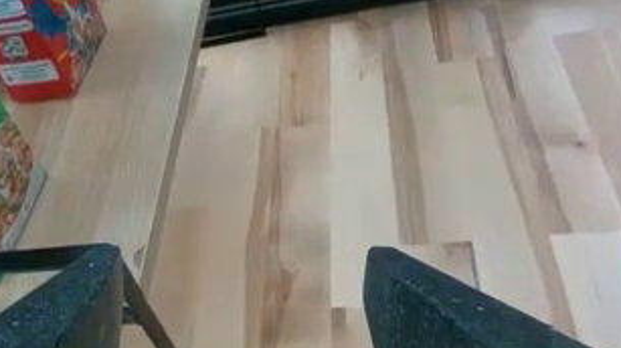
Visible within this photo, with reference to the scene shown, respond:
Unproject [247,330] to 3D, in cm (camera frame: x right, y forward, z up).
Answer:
(-4.1, 41.6, -9.9)

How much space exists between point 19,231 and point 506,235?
0.963 ft

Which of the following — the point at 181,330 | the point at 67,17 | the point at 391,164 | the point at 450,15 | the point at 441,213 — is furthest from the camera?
the point at 450,15

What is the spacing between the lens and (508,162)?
18.80 inches

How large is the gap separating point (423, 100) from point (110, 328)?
1.535 ft

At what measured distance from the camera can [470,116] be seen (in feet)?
1.69

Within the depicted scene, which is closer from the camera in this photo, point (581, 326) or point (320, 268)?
point (581, 326)

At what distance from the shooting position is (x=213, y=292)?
440 mm

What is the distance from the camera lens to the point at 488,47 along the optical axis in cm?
56.7

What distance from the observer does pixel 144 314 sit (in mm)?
266

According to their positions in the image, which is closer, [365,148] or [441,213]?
[441,213]

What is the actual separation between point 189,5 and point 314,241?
0.590 feet

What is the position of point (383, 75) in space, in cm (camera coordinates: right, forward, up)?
(5.7, 56.4, 8.2)

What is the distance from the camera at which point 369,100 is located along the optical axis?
21.57 inches

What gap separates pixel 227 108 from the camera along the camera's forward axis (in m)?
0.57

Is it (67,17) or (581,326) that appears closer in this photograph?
(67,17)

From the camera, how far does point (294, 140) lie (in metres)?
0.53

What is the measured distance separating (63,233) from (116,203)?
0.094 ft

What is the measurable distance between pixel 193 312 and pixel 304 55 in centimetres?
27.5

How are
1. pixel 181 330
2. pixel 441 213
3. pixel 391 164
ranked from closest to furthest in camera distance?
1. pixel 181 330
2. pixel 441 213
3. pixel 391 164

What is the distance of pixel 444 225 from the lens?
45.0 cm

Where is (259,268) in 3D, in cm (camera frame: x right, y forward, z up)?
(-3.6, 44.9, -6.4)

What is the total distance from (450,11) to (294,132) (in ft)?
0.62
